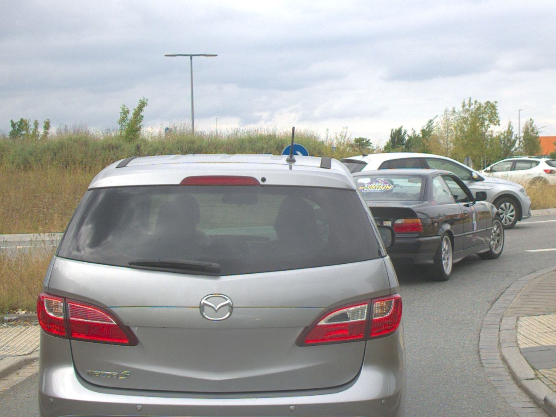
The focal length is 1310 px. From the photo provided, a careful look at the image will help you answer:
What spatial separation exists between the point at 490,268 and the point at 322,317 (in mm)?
11900

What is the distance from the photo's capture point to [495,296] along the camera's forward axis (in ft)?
47.7

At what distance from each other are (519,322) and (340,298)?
23.9ft

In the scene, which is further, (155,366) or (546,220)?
(546,220)

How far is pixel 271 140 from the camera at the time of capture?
3397cm

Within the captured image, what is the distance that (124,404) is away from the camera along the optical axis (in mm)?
5591

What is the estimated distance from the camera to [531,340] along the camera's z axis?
11309 mm

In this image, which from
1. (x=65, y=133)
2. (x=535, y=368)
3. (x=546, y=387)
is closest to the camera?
(x=546, y=387)

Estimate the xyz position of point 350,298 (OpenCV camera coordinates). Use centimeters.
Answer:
(31, 39, 568)

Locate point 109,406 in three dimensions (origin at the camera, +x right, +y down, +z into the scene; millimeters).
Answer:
(-724, 845, 5623)

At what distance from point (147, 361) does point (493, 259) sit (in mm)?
12818

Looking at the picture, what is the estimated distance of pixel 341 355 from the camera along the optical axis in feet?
18.6

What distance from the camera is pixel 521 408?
845 centimetres

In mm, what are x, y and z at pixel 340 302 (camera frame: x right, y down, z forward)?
(268, 403, 5643)

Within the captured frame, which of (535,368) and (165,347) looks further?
(535,368)

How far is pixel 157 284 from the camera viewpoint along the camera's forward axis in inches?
221

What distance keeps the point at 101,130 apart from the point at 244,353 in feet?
111

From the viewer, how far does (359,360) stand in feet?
18.6

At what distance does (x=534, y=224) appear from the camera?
25834mm

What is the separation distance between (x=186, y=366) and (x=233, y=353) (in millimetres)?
235

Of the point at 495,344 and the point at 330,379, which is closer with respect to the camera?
the point at 330,379

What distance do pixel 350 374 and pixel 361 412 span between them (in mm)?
170

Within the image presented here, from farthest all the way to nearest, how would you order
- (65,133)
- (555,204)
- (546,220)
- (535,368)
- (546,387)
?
1. (65,133)
2. (555,204)
3. (546,220)
4. (535,368)
5. (546,387)
